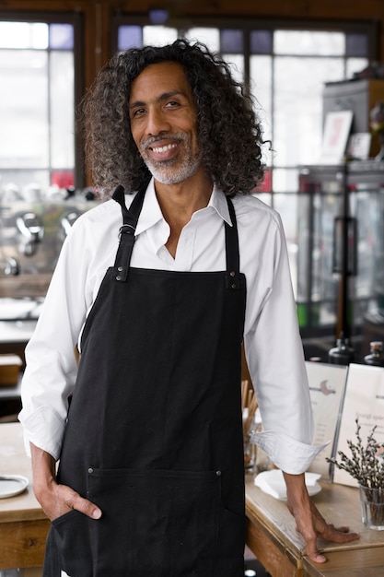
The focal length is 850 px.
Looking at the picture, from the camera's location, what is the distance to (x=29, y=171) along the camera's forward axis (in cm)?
641

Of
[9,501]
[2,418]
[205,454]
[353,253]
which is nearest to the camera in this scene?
[205,454]

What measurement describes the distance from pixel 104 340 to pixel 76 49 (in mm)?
4993

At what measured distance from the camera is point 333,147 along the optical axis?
236 inches

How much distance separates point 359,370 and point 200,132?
0.76 m

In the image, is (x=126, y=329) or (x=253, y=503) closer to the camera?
(x=126, y=329)

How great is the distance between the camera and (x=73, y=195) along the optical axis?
461 cm

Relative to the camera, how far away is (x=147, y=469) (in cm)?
166

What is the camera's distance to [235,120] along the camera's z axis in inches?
73.3

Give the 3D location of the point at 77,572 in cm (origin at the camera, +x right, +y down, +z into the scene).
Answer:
(-23, 57, 171)

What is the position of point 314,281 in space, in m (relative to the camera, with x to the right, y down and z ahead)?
(0.90, -0.05, 6.23)

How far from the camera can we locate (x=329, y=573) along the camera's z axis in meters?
1.67

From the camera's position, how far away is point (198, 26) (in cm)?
646

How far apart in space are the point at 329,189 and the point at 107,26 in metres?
2.05

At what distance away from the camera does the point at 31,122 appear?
636cm

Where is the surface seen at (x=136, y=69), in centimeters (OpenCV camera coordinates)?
(-12, -47, 181)

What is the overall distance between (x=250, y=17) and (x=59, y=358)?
5.31m

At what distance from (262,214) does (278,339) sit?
0.87 feet

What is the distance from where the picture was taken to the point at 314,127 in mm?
6770

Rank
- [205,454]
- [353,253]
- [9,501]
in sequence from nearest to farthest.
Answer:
[205,454], [9,501], [353,253]

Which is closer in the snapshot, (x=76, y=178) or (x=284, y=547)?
(x=284, y=547)

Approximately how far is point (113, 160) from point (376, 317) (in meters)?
3.97

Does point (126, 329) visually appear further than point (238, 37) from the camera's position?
No
